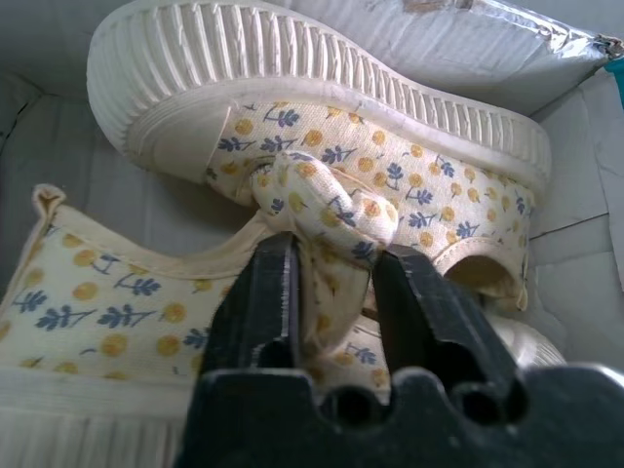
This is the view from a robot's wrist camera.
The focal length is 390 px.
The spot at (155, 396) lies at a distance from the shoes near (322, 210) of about 5.6 cm.
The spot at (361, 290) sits 10.0 cm from the camera.
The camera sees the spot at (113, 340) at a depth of 9.0 cm.
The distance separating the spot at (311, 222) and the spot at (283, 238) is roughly 0.9 cm.
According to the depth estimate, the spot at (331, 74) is 11.8 cm from the camera.
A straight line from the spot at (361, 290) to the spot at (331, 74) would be 6.7 cm long.
